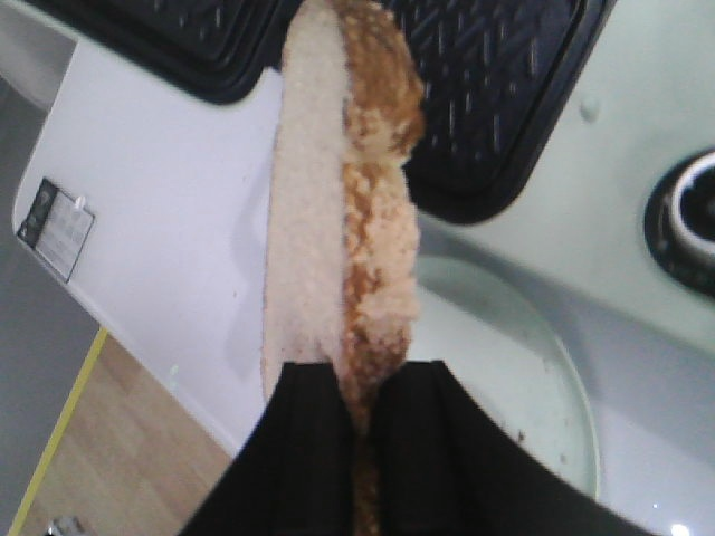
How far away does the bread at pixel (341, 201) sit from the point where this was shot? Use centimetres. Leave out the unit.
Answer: 10.1
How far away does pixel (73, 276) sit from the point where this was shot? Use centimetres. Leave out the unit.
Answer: 52.1
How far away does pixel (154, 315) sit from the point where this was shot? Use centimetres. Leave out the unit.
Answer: 44.4
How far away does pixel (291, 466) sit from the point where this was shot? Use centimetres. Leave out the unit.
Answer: 8.0
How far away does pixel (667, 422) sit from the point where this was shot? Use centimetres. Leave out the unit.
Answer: 23.3
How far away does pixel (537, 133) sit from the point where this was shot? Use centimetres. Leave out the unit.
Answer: 22.7
